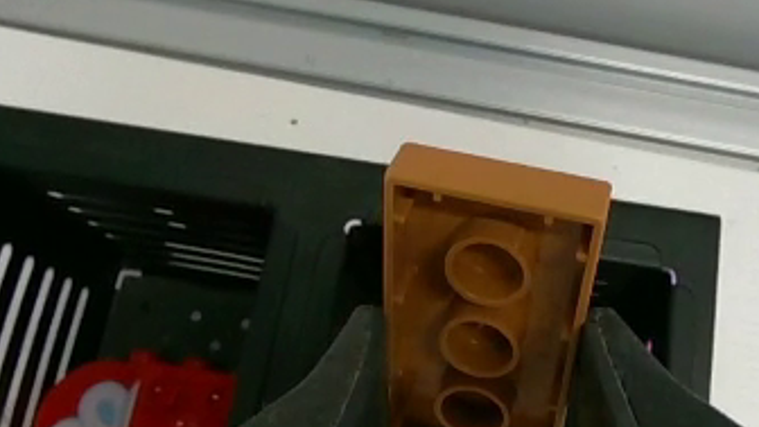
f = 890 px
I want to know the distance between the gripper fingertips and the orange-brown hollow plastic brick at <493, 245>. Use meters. 0.028
